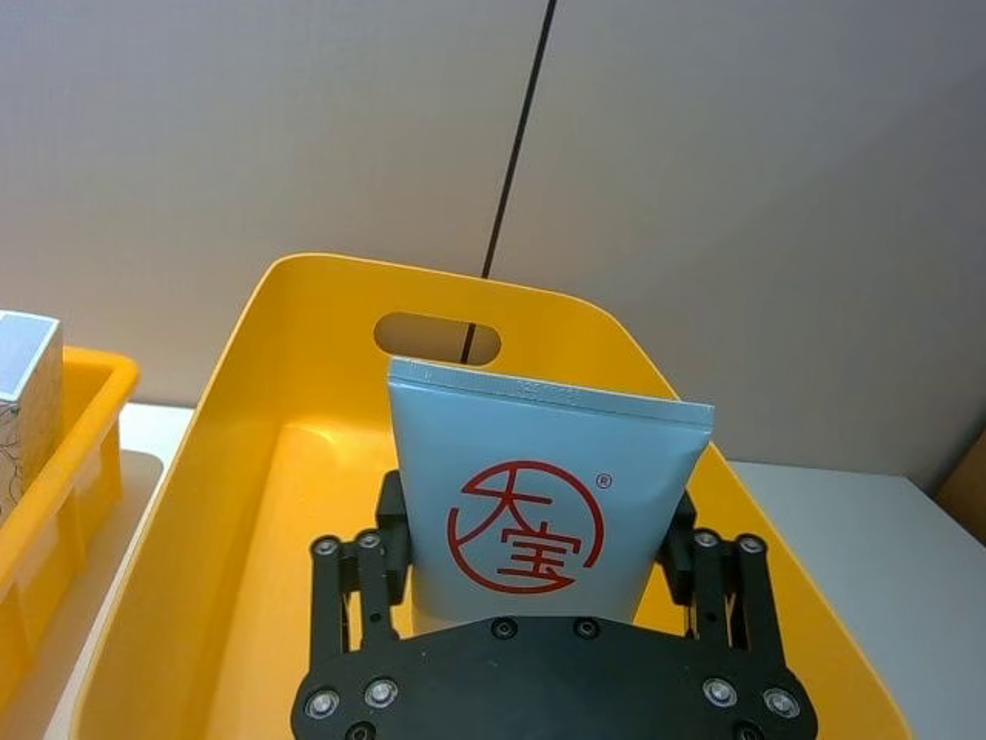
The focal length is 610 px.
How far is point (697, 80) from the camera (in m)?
0.331
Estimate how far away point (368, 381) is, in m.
0.383
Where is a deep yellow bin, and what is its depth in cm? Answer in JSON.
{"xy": [285, 455], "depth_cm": 36.2}
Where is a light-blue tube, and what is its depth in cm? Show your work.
Position in the image: (543, 486)
Opposite edges: (406, 493), (665, 533)
Size in the image = √((665 − 406)² + (533 − 493)²) = 262 px
Actual size ≈ 6.4 cm
Distance = focal length × actual size ÷ size in the image = 610 × 6.4 ÷ 262 = 14.9 cm
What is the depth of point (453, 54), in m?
0.307
